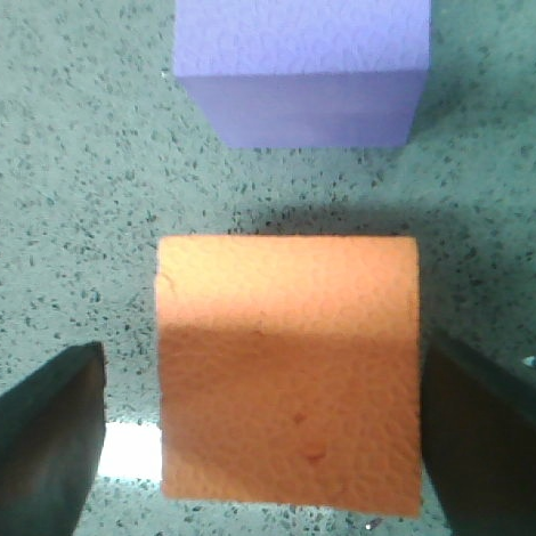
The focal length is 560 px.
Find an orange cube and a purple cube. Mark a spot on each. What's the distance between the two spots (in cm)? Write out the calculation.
Orange cube: at (289, 366), depth: about 12.3 cm
Purple cube: at (298, 68), depth: about 13.1 cm
Gap in the image plane: about 6.8 cm
Depth gap = 13.1 - 12.3 = 0.8 cm
Total distance = sqrt(gap in the image plane^2 + depth gap^2) = sqrt(6.8^2 + 0.8^2) = 6.8 cm
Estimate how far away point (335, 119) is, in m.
0.160
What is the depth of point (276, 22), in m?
0.133
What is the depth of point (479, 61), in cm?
18.4
